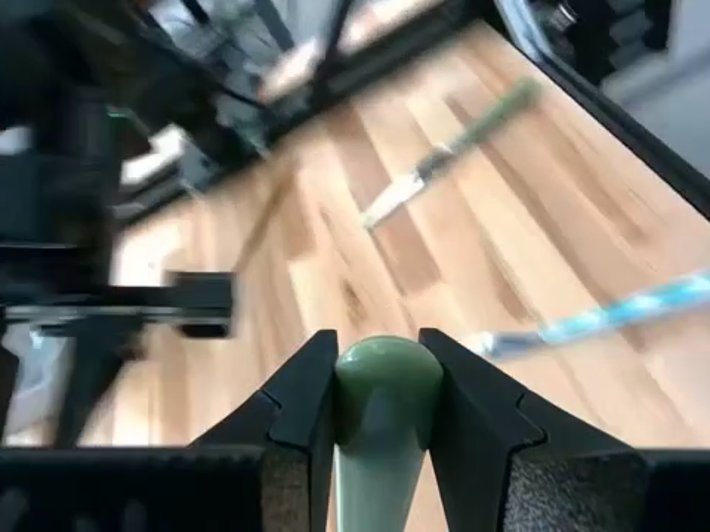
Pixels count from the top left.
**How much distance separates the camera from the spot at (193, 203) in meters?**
0.622 m

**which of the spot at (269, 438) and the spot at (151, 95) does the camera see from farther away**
the spot at (151, 95)

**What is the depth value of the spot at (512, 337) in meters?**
0.351 m

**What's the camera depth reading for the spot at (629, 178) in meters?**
0.379 m

